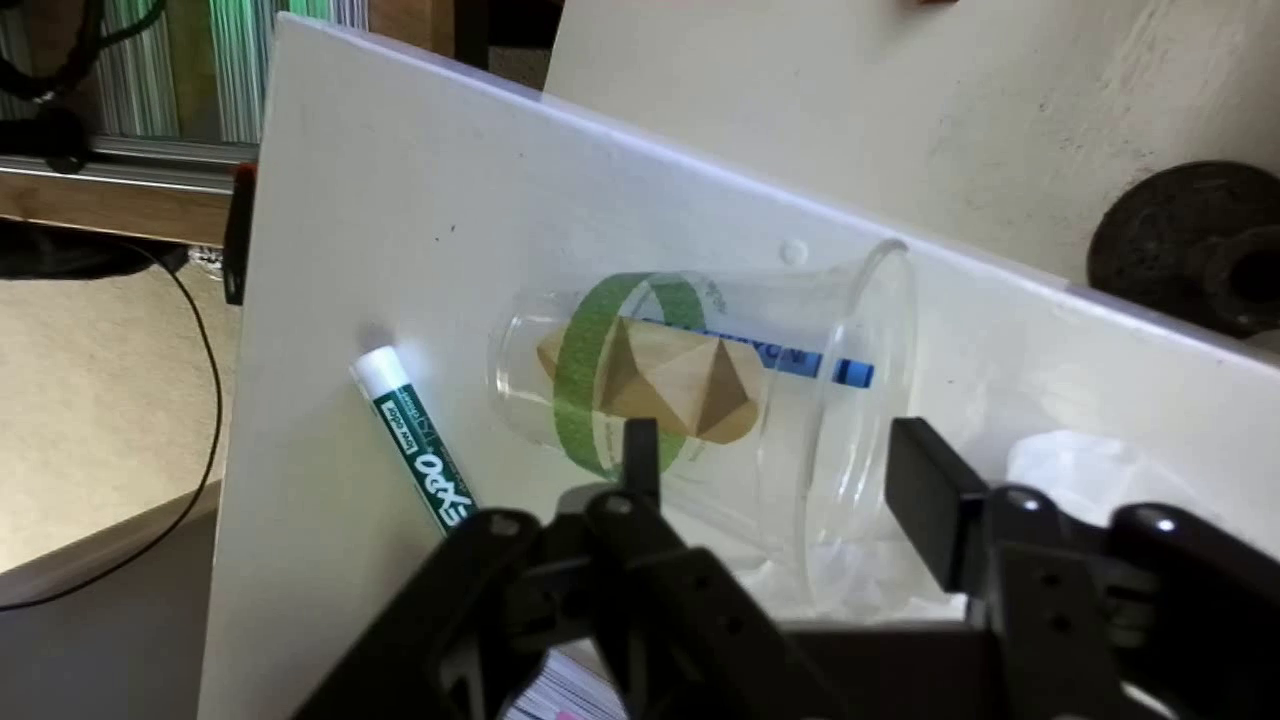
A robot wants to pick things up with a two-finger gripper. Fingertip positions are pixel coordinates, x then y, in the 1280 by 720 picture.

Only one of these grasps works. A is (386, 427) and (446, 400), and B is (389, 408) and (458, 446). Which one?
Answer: A

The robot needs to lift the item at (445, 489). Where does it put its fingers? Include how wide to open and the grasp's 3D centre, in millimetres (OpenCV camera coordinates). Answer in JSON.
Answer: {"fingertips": [[379, 326], [470, 522]], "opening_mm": 87, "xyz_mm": [-88, 24, 294]}

